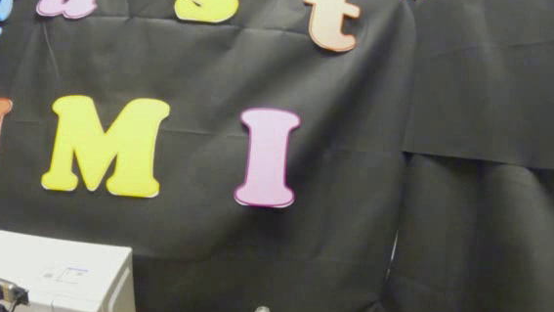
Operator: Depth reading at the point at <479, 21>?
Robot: It's roughly 0.729 metres from the lens.
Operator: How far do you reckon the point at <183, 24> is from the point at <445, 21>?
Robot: Best guess: 0.846 metres.
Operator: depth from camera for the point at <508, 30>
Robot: Depth: 0.628 metres.
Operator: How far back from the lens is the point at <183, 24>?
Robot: About 0.859 metres.
